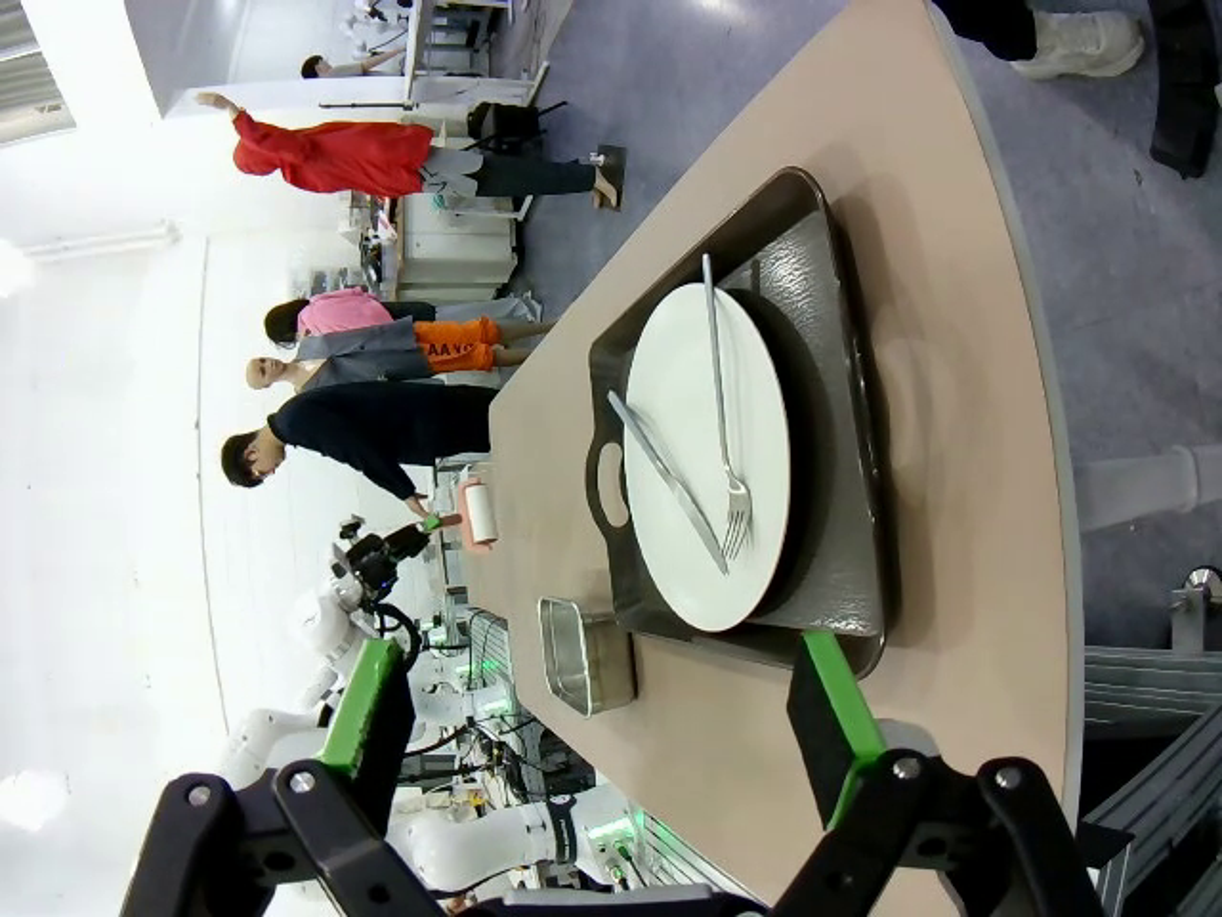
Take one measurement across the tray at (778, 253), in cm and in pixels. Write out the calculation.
Actual size ≈ 29.8 cm
Opposite edges: (709, 233), (755, 658)
Size in pixels = sqrt((755 - 709)^2 + (658 - 233)^2) = 427 px
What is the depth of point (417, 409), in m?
2.375
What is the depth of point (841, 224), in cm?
37.4
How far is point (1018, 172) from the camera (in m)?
1.027
